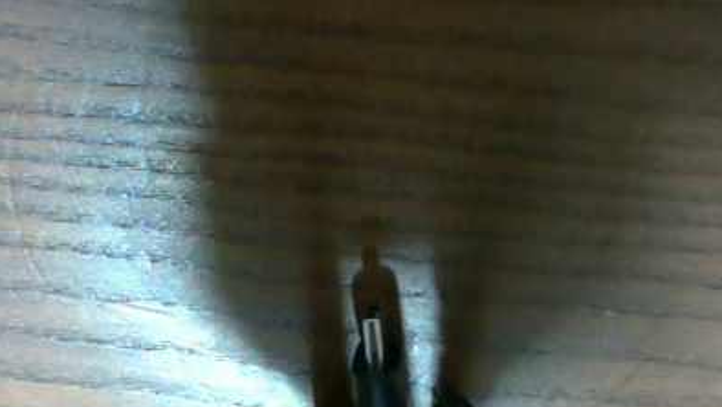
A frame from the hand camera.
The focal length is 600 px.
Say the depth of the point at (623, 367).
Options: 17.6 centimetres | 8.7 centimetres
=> 8.7 centimetres
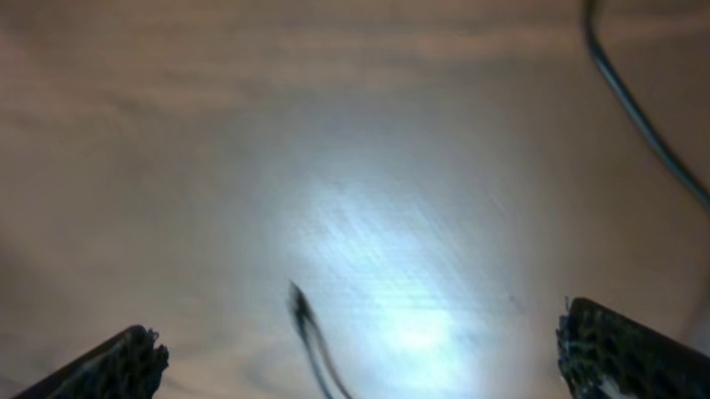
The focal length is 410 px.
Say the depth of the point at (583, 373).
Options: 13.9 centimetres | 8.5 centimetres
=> 8.5 centimetres
